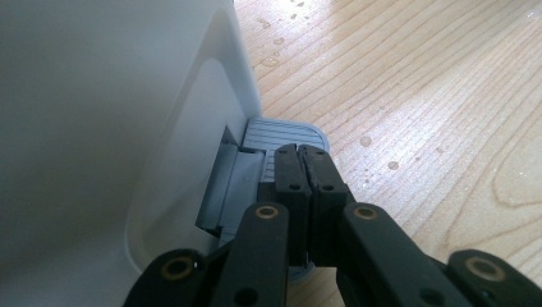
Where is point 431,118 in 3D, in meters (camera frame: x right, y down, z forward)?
(0.077, -0.017, 0.133)

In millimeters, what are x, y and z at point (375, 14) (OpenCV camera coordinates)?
(65, -87, 172)

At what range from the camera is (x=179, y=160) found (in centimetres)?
8.0

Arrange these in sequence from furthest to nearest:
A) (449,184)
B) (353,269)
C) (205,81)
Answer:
1. (449,184)
2. (205,81)
3. (353,269)

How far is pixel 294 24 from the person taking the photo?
7.07 inches

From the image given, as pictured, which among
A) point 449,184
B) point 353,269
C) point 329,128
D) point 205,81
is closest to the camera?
point 353,269

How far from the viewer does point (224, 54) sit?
9.5 cm

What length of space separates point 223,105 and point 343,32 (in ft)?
0.358

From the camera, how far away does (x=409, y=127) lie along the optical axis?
5.20 inches

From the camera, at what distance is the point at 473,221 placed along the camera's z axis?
0.355 ft

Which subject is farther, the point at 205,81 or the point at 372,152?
the point at 372,152

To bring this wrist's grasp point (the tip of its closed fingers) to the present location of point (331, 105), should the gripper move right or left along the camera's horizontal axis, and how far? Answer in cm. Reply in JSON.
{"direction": "right", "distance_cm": 2.2}

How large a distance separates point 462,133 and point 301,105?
7.7 cm

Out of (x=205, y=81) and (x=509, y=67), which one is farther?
(x=509, y=67)

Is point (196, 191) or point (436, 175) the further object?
point (436, 175)

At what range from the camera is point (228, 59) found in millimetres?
95

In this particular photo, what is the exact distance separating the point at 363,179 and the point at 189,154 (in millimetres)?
77

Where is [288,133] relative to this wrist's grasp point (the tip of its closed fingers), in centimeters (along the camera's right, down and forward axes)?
(-0.3, -1.6, 0.1)

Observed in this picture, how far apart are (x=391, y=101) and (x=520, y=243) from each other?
0.255 feet

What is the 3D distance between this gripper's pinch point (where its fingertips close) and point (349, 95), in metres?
0.060

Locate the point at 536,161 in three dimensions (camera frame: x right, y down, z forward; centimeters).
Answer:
(11.1, 0.3, 11.5)

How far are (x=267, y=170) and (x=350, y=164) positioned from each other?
0.046m

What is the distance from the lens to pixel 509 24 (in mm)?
152

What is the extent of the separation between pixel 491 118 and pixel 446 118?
0.062 ft

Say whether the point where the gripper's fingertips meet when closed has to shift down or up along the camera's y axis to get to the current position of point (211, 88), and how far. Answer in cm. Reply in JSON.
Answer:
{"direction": "up", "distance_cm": 2.9}

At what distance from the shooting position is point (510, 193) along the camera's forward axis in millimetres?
111

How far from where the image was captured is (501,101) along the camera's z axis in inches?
5.15
